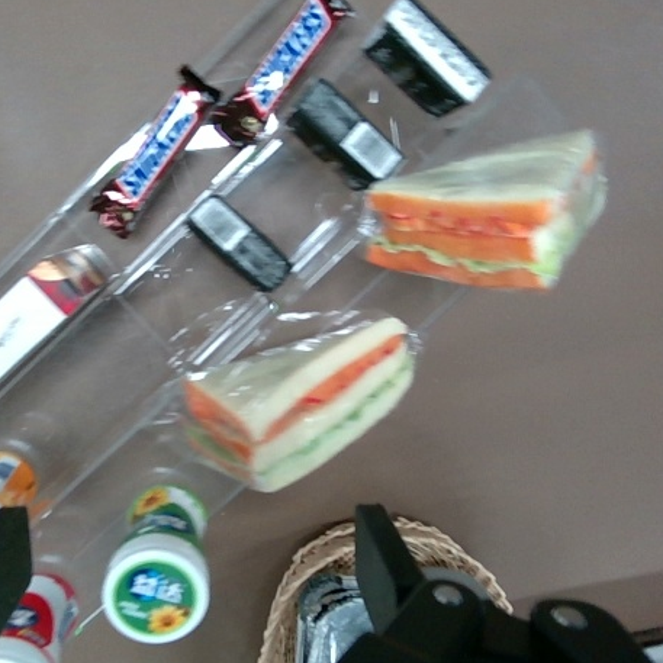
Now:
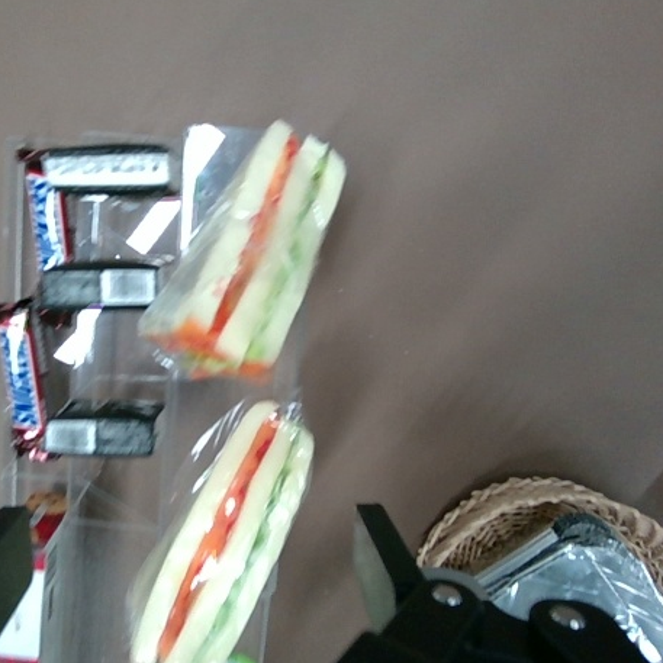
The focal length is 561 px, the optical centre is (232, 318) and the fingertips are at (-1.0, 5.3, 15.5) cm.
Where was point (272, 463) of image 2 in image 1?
[385, 368]
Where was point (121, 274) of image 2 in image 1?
[374, 136]
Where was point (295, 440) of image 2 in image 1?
[404, 367]
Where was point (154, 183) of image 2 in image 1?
[458, 93]
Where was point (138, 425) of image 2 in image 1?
[280, 260]
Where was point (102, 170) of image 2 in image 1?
[434, 47]
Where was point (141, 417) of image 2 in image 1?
[282, 256]
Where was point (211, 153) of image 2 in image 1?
[522, 109]
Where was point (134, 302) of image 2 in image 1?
[365, 166]
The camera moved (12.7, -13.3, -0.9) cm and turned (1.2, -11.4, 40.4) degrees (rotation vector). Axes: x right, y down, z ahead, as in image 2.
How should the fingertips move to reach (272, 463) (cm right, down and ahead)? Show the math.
Match in image 1: (385, 368)
Lens distortion: small
Corrected for the turn = (385, 368) rotated by (-1.2, 11.4, -40.4) degrees = (504, 223)
Disparity in y = 223 - 463 = -240 px
Pixels from centre = 223 - 318 = -95 px
Depth = (focal length × move down - pixels from centre × move ahead) / disparity = (561 × (-13.3) - (-95) × (-0.9)) / (-240) = (-7461.3 - 85.5) / (-240) = -7546.8 / (-240) = 31.4 cm
Right of the camera = (x - centre x) × depth / focal length = (272 - 232) × 31.4 / 561 = 2.2 cm
Down from the camera = (y - centre y) × depth / focal length = (463 - 318) × 31.4 / 561 = 8.1 cm
From the fingertips = (right, down, depth) - fingertips = (2.2, 8.1, 31.4) - (-1.0, 5.3, 15.5) = (3.2, 2.8, 15.9) cm
Between the fingers? no
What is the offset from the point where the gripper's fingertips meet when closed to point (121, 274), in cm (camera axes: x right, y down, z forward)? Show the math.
Match in image 1: (374, 136)
Lens distortion: small
Corrected for the turn = (374, 136) rotated by (-1.2, 11.4, -40.4) degrees = (330, 51)
Disparity in y = 51 - 274 = -223 px
Pixels from centre = 51 - 318 = -267 px
Depth = (focal length × move down - pixels from centre × move ahead) / disparity = (561 × (-13.3) - (-267) × (-0.9)) / (-223) = (-7461.3 - 240.3) / (-223) = -7701.6 / (-223) = 34.5 cm
Right of the camera = (x - centre x) × depth / focal length = (121 - 232) × 34.5 / 561 = -6.8 cm
Down from the camera = (y - centre y) × depth / focal length = (274 - 318) × 34.5 / 561 = -2.7 cm
From the fingertips = (right, down, depth) - fingertips = (-6.8, -2.7, 34.5) - (-1.0, 5.3, 15.5) = (-5.8, -8.0, 19.0) cm
Between the fingers? no
